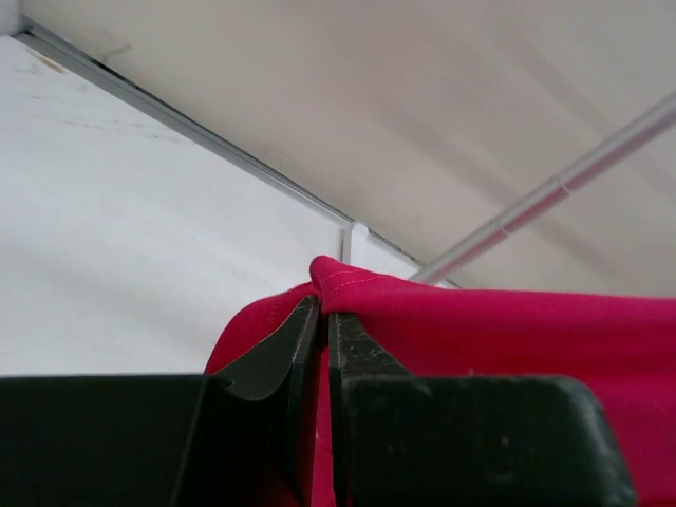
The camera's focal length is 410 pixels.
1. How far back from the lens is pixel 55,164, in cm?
Approximately 44.3 centimeters
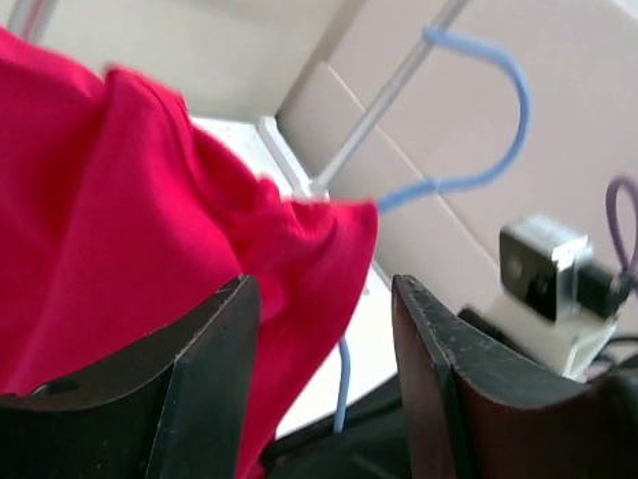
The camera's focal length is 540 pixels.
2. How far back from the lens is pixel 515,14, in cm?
Approximately 76.7 centimeters
